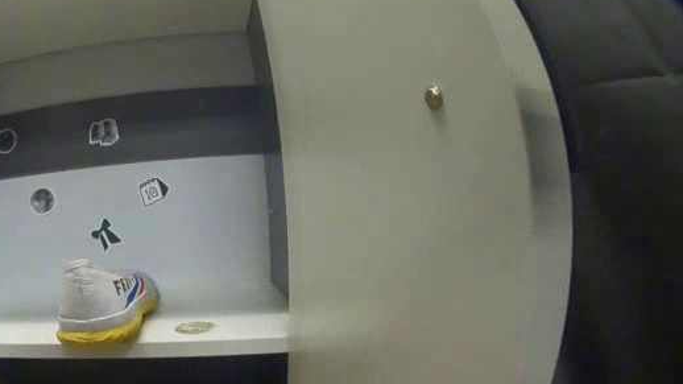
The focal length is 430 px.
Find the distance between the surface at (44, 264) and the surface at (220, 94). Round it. 0.39 m
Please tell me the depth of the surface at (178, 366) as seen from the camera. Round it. 0.53 m
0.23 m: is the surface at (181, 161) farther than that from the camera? yes
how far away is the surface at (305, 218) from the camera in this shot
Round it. 0.28 m
